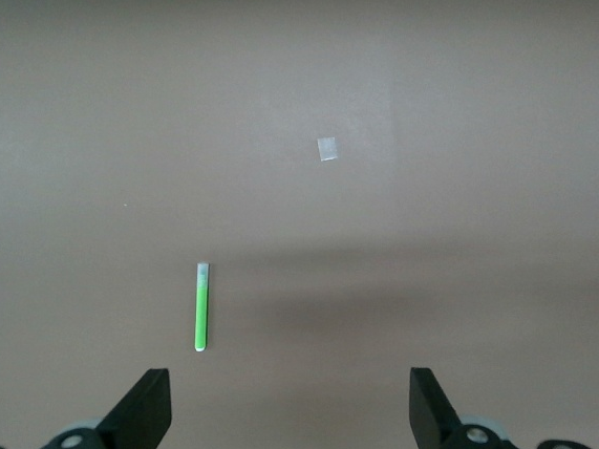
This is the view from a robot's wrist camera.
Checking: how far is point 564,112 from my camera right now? 0.526 meters.
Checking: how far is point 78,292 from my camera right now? 0.629 meters.
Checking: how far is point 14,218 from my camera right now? 0.625 meters.
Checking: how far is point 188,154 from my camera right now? 0.585 meters.
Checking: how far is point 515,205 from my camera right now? 0.547 meters.
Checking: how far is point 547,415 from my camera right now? 0.577 meters.
